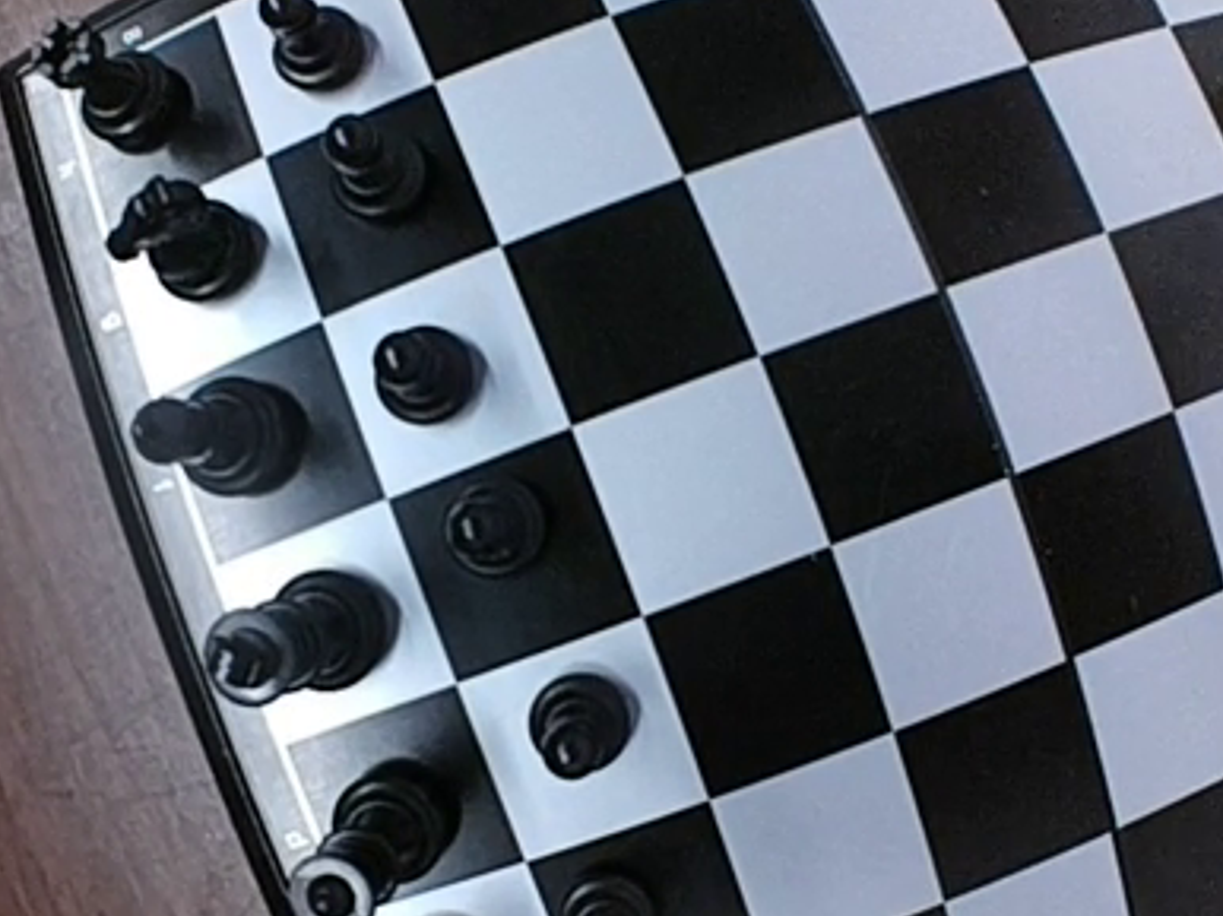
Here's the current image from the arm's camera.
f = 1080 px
Input: In the real world, how wide is the black chessman at <236, 435>? (in cm)
Output: 1.8
Input: How long would a straight line from the black pawn at <321, 49> to the black chessmen at <201, 248> be? (in cm)
Output: 3.9
Input: What depth does the camera see the black chessman at <236, 435> at? (in cm)
Output: 16.2
